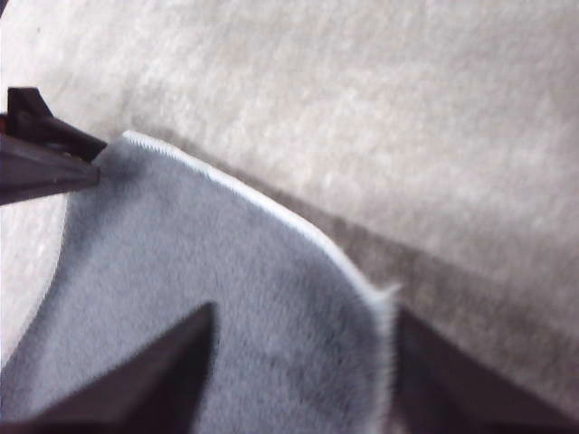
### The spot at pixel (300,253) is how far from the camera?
Along the camera's viewing axis, the spot at pixel (300,253) is 162 millimeters out.

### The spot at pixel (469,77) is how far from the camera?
Along the camera's viewing axis, the spot at pixel (469,77) is 141 millimeters out.

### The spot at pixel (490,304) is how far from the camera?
Along the camera's viewing axis, the spot at pixel (490,304) is 118 millimeters out.

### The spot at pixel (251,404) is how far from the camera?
Along the camera's viewing axis, the spot at pixel (251,404) is 156 millimeters out.

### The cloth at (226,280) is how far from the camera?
Along the camera's viewing axis, the cloth at (226,280) is 182 millimeters out.

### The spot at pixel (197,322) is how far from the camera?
Along the camera's viewing axis, the spot at pixel (197,322) is 107 millimeters out.

